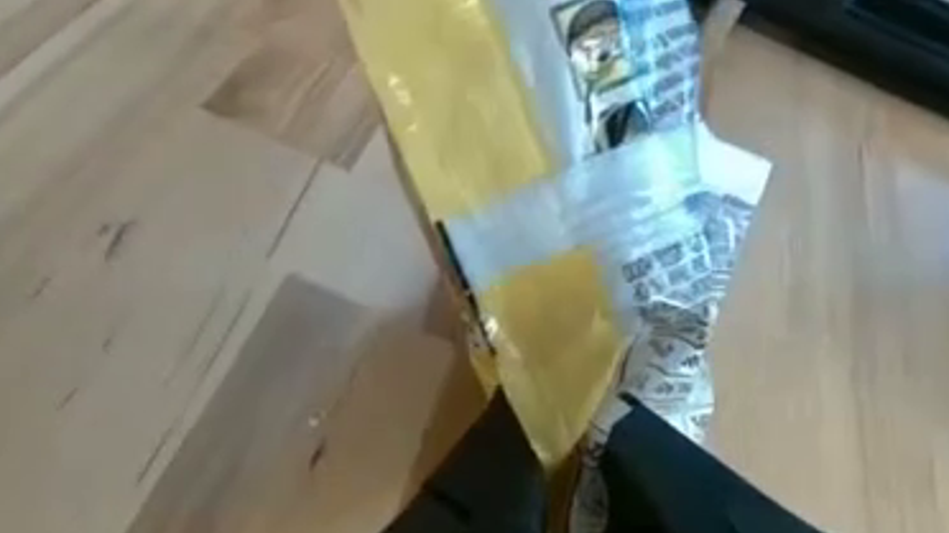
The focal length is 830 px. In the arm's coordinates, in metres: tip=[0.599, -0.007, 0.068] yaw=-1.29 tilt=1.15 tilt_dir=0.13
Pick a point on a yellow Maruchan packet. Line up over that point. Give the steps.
Yellow Maruchan packet: at (508, 98)
Going straight down, the gripper lands at: (565, 417)
Gap right in the picture ≈ -0.018 m
Gap up in the picture ≈ 0.023 m
Picture right, in the arm's axes = (cos(yaw), sin(yaw)) = (cos(-1.29), sin(-1.29)) = (0.277, -0.961)
Picture up, in the arm's axes = (-sin(yaw), cos(yaw)) = (0.961, 0.277)
Move = gap right × picture right + gap up × picture up = -0.018 × (0.277, -0.961) + 0.023 × (0.961, 0.277) = (0.017, 0.024) m
Target = tip + move = (0.599, -0.007) + (0.017, 0.024) = (0.616, 0.017) m
Distance to move = √(0.017² + 0.024²) = 0.029 m
Lined up before moving (within 0.02 m)? 0.029 ≥ 0.02, so no
